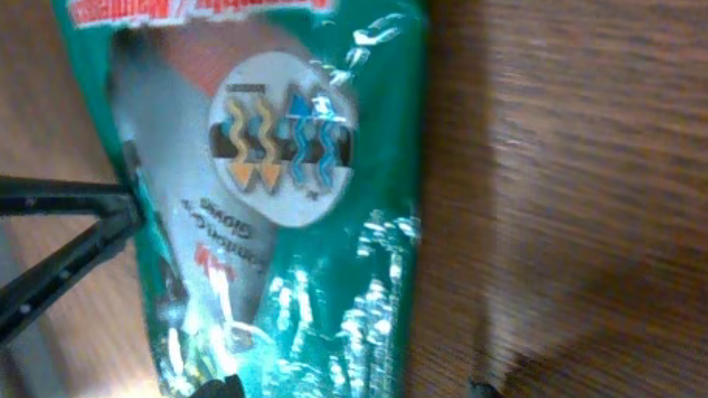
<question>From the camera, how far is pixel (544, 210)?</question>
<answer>I'd say 7.9 cm.</answer>
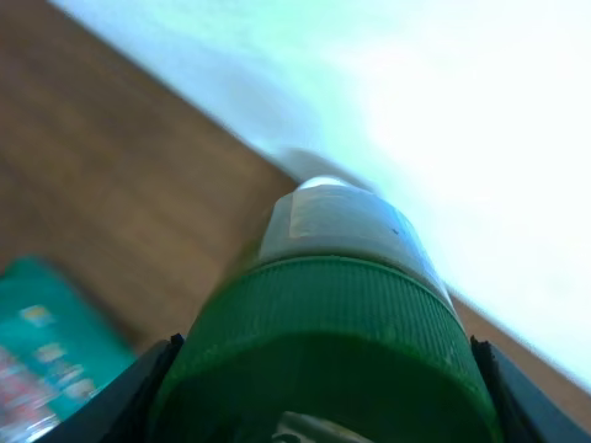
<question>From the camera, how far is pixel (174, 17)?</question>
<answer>I'd say 34.0 cm.</answer>
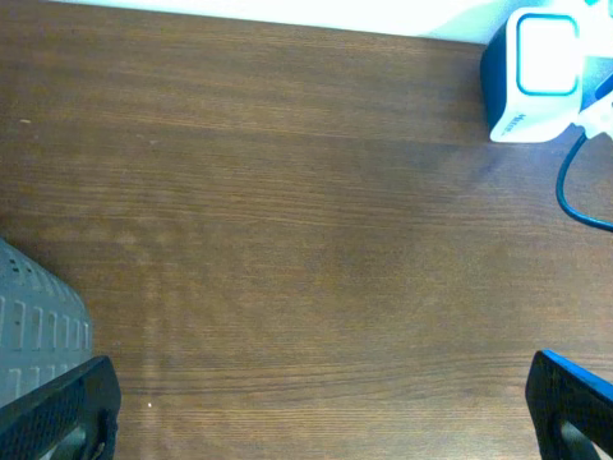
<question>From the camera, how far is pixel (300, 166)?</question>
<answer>I'd say 45.0 cm.</answer>
